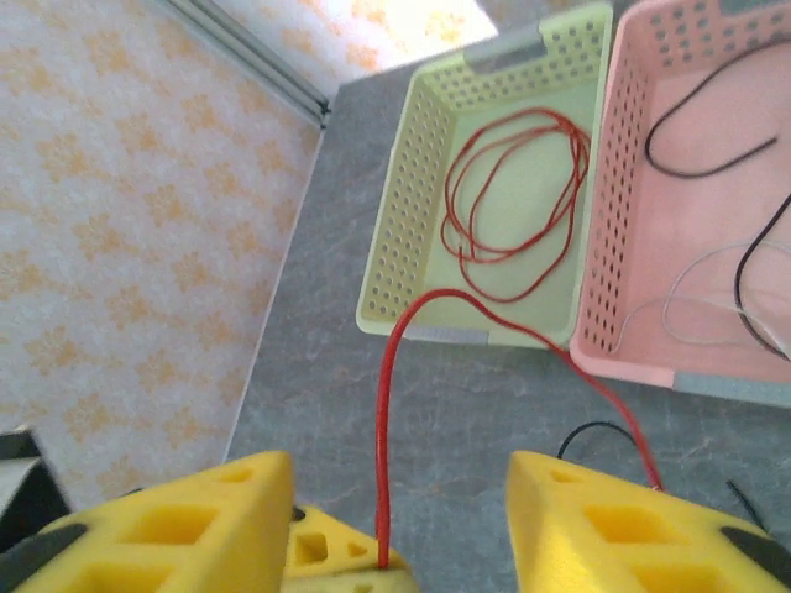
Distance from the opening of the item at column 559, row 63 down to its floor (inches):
3.2 in
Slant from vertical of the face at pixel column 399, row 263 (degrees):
4 degrees
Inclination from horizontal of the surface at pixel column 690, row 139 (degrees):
1 degree
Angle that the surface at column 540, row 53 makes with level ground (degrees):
85 degrees
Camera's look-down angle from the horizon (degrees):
47 degrees
